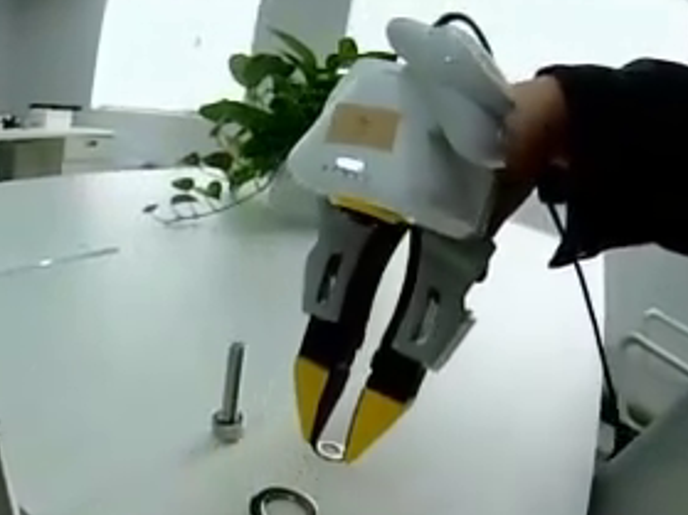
What's the front-to-back distance from point (319, 503) to point (442, 452), relative to the camera? [millimetres] Return JSON.
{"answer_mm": 79}
Along the viewing direction, how far away is point (307, 508)? [millimetres] Return JSON.
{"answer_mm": 248}
Estimate the real-world distance between point (151, 255) and point (442, 452). [millimetres] Return JSON.
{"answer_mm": 457}
From the camera, how far is point (230, 442)? [millimetres] Return JSON.
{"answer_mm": 293}
What distance is point (410, 425) from the camera at? [millimetres] Return JSON.
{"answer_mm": 360}
Which one's nearer, point (151, 255) or point (457, 277)? Return JSON.
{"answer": "point (457, 277)"}
Please compute the straight-line distance between point (457, 277) and point (230, 442). [millimetres] Return JSON.
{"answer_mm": 169}
